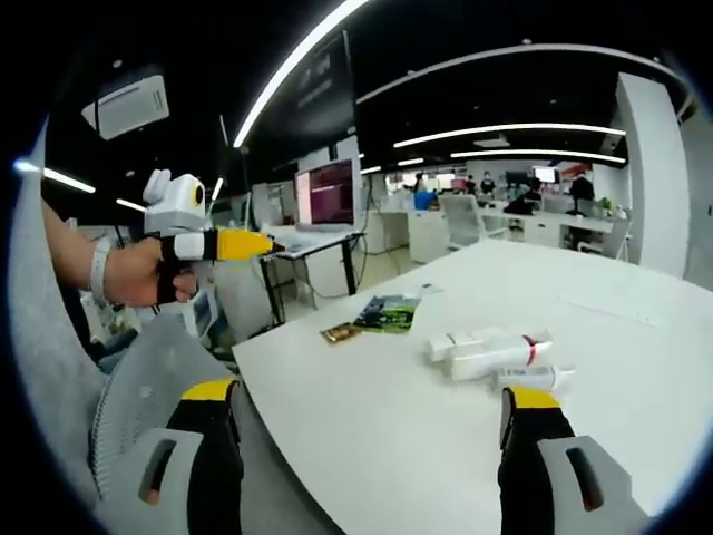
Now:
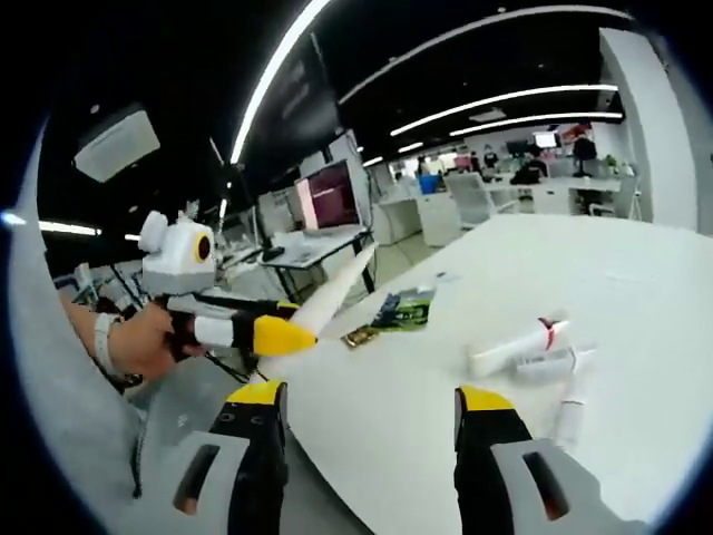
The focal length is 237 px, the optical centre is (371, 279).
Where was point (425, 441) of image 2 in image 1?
[401, 441]
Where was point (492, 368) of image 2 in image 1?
[473, 375]
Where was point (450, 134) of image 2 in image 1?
[451, 155]
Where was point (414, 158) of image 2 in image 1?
[412, 174]
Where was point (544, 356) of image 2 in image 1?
[525, 370]
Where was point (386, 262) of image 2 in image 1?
[371, 269]
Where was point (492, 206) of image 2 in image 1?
[483, 230]
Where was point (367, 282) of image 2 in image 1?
[349, 285]
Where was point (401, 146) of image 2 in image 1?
[402, 159]
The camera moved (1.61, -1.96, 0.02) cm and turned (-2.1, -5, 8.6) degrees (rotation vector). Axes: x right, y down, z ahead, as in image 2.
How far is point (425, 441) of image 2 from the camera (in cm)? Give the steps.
In image 1: (401, 441)
Lens distortion: too large to triangulate
Estimated depth: about 20.4 cm
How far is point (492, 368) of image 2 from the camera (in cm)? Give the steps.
In image 1: (473, 375)
Lens distortion: too large to triangulate
Estimated depth: about 25.4 cm
